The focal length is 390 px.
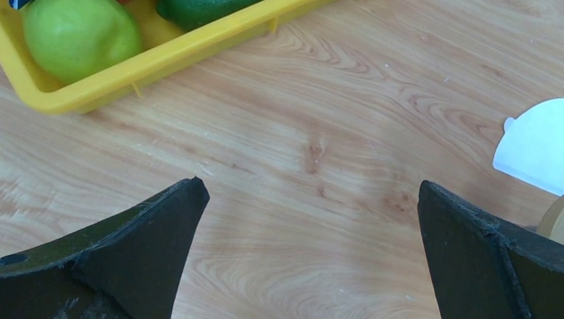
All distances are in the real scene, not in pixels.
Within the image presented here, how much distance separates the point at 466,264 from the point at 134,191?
26.2cm

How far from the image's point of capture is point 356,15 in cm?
36.8

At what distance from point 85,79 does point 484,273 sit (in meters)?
0.25

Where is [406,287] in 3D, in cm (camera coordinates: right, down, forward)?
(10.7, 10.9, 32.7)

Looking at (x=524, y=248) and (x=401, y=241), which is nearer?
(x=524, y=248)

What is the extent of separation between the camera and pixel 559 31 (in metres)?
0.41

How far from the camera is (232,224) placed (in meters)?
0.31

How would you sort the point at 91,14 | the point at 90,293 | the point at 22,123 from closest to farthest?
the point at 90,293 → the point at 91,14 → the point at 22,123

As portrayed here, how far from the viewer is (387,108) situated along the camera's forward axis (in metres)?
0.35

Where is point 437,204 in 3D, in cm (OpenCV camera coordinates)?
(5.2, 1.5, 12.5)

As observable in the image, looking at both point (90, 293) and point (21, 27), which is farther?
point (21, 27)

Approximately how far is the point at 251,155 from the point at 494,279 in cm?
25.3

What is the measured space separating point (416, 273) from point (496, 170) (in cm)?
13.1

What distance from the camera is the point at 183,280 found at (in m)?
0.30

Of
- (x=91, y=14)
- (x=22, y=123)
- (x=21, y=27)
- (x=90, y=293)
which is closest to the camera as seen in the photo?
(x=90, y=293)

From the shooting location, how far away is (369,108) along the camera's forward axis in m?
0.35

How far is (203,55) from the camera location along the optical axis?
1.050 feet

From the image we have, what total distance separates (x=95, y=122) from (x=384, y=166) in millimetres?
242

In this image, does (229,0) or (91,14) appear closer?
(91,14)

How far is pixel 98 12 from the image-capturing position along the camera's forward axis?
25.5 cm

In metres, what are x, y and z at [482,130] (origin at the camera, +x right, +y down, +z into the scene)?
(0.199, -0.029, 0.367)

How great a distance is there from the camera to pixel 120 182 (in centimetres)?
30.7

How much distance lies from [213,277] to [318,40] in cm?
22.6
